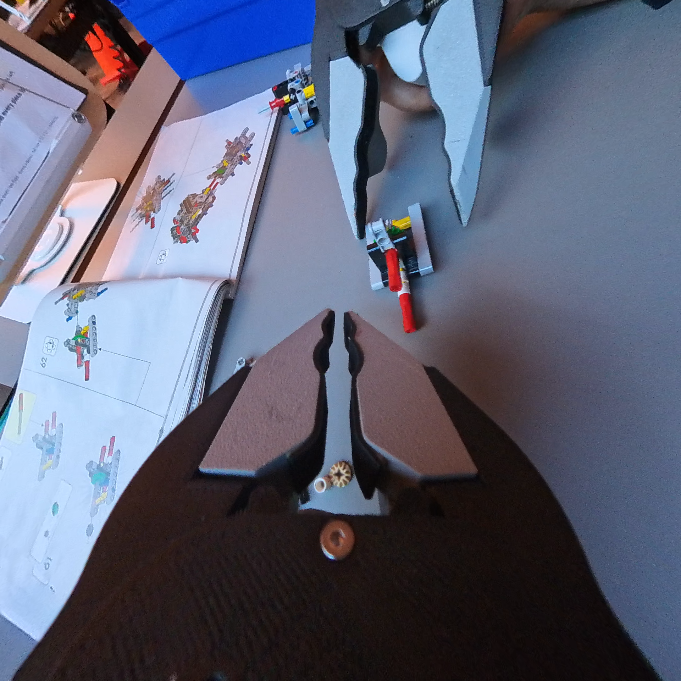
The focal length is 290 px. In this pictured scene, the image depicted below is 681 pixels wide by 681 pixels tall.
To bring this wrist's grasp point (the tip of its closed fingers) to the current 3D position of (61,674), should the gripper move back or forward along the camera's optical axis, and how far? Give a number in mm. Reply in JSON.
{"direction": "back", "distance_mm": 115}

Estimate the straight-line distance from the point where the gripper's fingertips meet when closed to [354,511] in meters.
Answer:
0.107

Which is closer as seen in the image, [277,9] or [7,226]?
[7,226]

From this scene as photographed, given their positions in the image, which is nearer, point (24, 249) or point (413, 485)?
point (413, 485)

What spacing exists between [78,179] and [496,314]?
0.637m

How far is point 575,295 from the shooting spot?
15.2 centimetres

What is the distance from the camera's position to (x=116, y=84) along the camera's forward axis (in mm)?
2217

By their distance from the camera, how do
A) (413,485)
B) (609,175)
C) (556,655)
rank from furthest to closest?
(609,175) → (413,485) → (556,655)

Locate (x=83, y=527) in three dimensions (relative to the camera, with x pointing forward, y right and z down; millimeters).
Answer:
(209, -188, 137)

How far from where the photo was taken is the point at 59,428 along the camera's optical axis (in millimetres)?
247

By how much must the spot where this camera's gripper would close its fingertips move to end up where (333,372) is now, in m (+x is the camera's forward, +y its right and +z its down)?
(0.034, -0.004, 0.036)

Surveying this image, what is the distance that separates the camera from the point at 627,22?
19.6 cm

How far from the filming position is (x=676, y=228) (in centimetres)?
14.5

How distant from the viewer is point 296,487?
74 millimetres

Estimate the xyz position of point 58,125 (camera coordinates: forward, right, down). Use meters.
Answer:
(0.314, -0.309, -0.236)

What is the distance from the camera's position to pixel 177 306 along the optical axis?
238mm

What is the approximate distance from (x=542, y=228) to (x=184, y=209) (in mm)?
326

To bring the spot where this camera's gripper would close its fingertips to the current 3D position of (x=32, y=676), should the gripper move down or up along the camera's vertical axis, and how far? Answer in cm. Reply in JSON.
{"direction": "down", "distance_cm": 6.1}

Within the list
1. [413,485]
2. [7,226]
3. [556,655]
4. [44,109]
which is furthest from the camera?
[44,109]

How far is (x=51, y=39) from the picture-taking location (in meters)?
1.216

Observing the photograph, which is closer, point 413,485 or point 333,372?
point 413,485

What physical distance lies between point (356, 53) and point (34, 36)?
182.2 centimetres

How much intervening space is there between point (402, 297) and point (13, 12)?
2090 millimetres

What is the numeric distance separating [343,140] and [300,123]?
130 millimetres

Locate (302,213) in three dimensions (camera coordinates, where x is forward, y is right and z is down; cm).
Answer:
(24.8, -3.3, -11.0)

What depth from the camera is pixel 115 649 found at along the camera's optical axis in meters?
0.039

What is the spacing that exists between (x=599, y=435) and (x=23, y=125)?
21.55 inches
